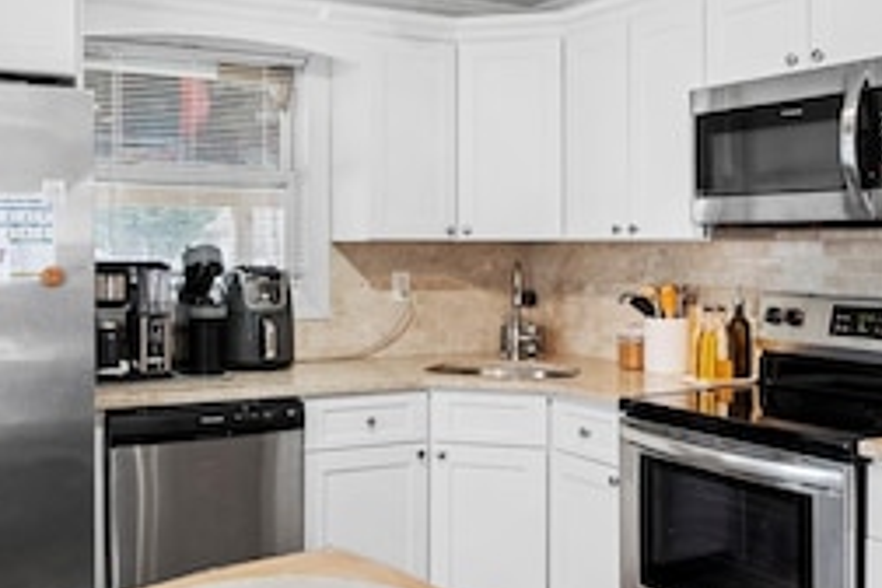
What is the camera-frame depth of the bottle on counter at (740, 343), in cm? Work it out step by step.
Edges: (736, 299), (743, 379)
Physical span across the view ≈ 26.4 cm
Apparent span = √((743 - 736)² + (379 - 299)²) = 80 px
Focal length ≈ 1070 px
Distance from the camera = focal length · physical span / apparent span = 1070 · 26.4 / 80 = 353.1 cm
